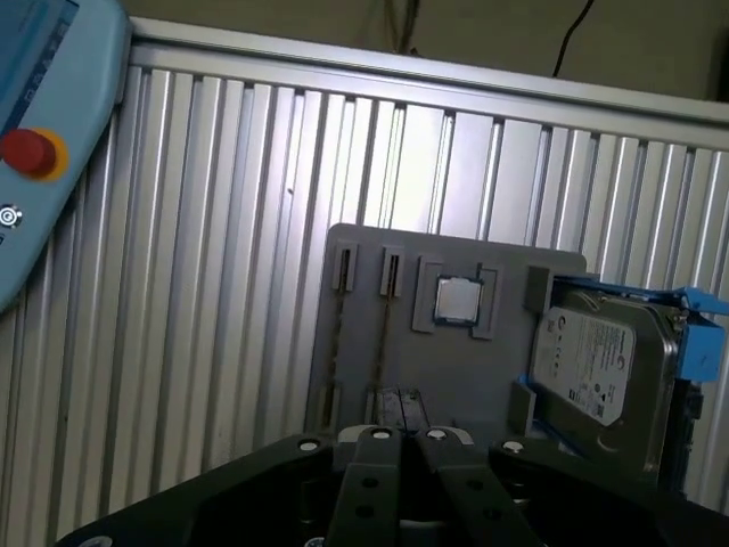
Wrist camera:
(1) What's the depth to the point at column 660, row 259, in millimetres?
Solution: 363 millimetres
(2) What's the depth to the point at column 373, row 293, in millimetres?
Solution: 351 millimetres
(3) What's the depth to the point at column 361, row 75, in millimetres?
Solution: 352 millimetres
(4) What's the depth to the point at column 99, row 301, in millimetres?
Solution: 362 millimetres
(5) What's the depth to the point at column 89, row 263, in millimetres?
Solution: 357 millimetres
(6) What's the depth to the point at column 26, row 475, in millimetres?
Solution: 369 millimetres
